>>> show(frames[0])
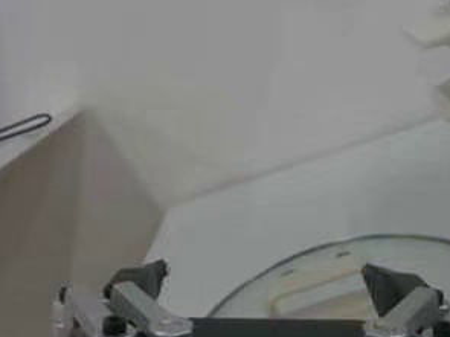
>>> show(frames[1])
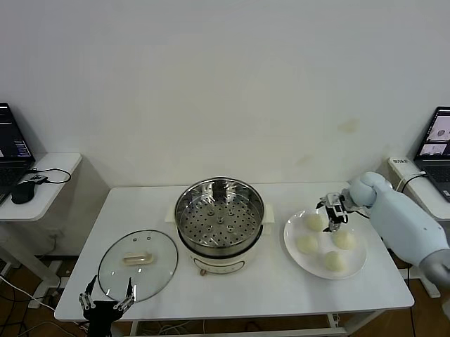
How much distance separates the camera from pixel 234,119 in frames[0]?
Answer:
0.750 meters
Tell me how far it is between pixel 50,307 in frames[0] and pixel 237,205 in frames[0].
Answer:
0.449 meters
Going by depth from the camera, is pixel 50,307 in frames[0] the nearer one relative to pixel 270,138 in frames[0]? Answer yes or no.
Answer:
No
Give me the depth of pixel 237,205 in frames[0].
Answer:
0.700 meters
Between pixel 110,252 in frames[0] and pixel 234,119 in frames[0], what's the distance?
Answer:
0.321 meters
